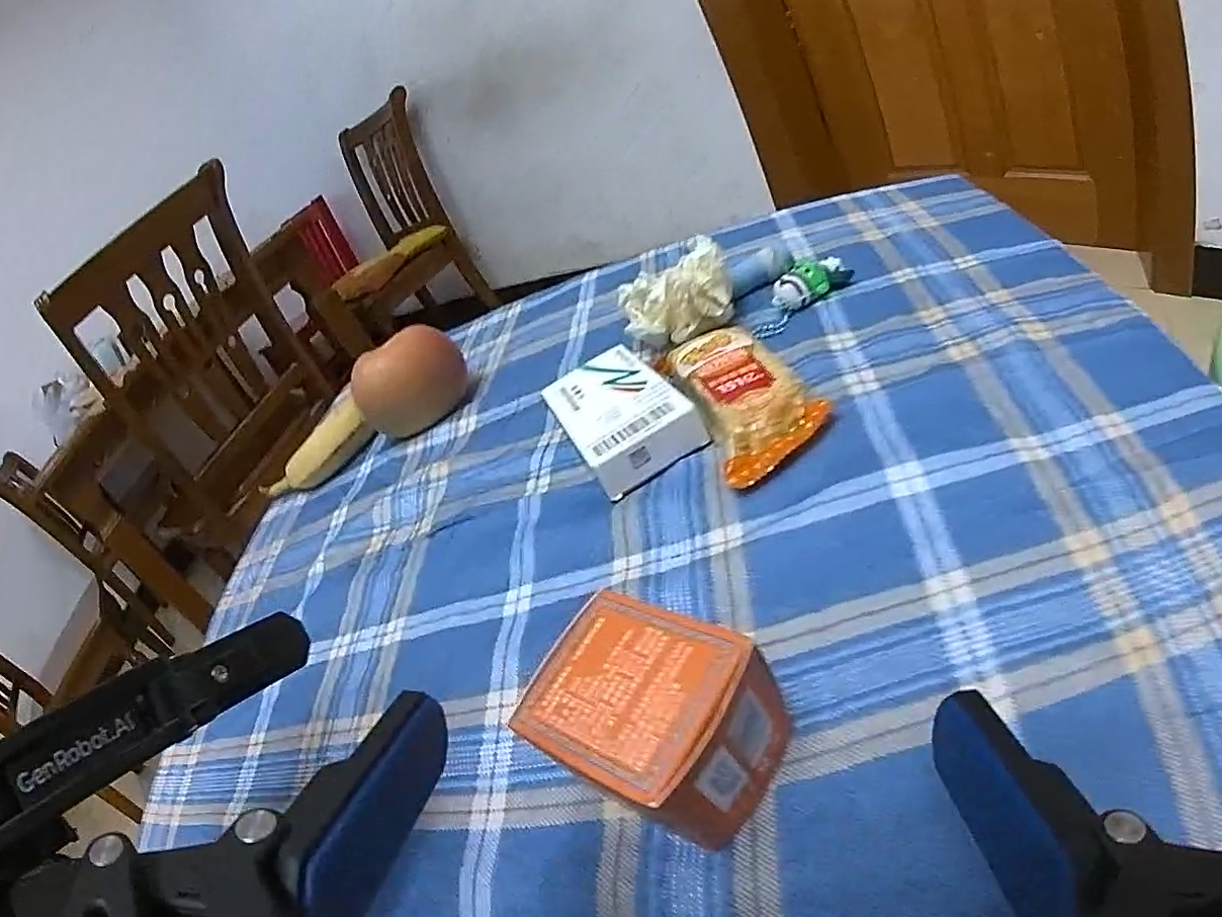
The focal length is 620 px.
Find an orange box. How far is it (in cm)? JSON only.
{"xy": [665, 707], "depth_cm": 13.0}
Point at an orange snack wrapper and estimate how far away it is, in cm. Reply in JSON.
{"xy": [755, 402], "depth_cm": 23.4}
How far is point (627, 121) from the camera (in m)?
1.303
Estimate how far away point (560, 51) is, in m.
1.183
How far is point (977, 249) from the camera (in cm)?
30.0
